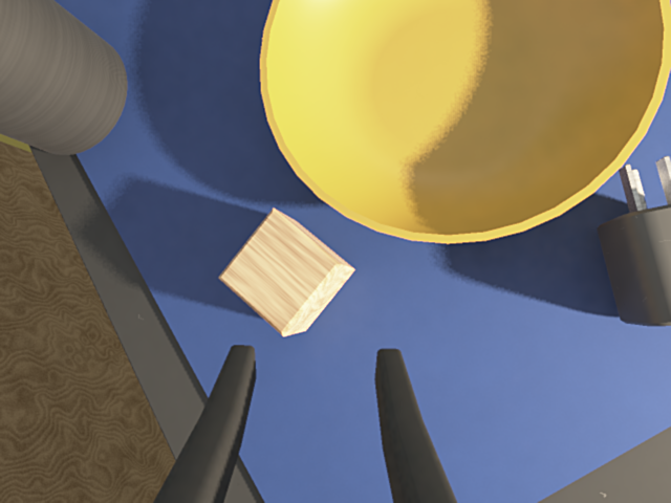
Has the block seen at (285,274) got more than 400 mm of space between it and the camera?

no

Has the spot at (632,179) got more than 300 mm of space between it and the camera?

no

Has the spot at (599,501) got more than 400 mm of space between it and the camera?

no

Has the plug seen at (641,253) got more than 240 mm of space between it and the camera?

no

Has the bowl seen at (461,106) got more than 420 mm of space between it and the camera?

no

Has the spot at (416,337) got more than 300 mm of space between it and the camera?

no

